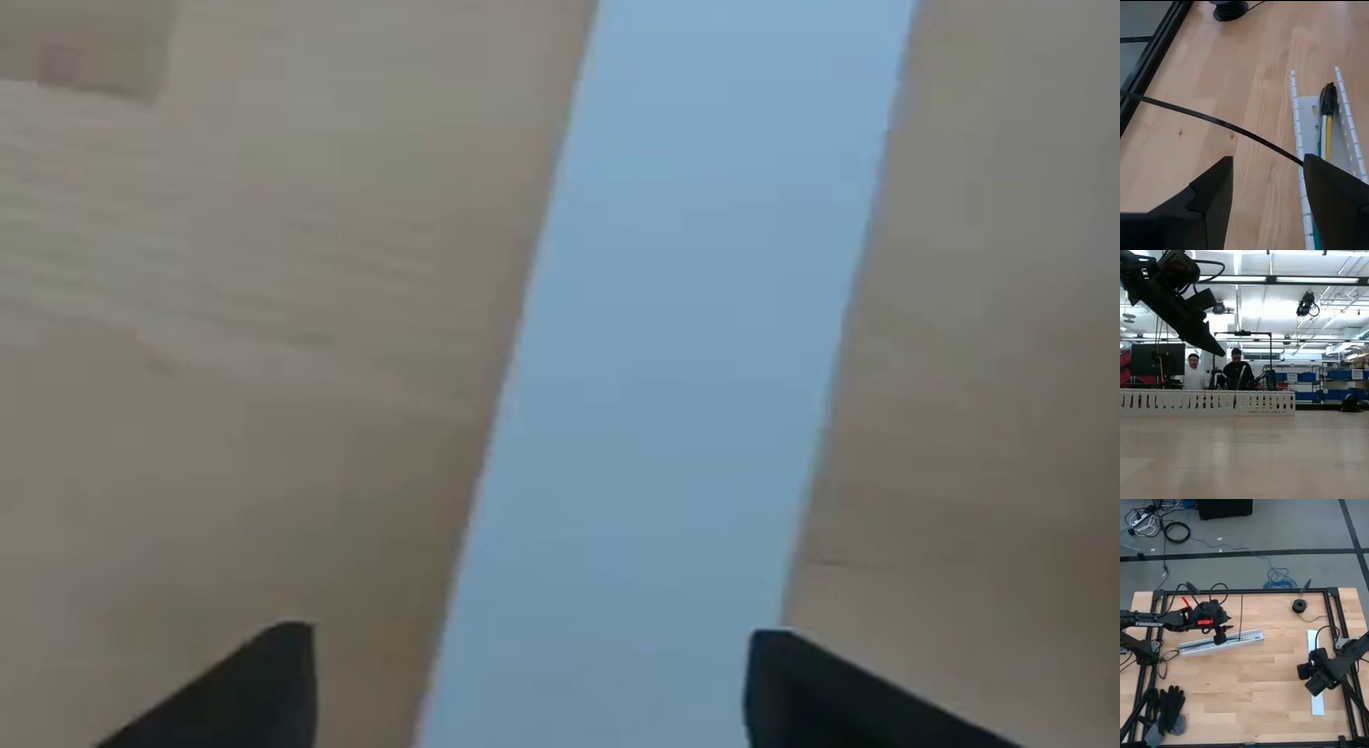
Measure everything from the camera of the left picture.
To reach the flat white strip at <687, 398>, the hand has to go right.
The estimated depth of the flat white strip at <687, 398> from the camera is 165 millimetres.
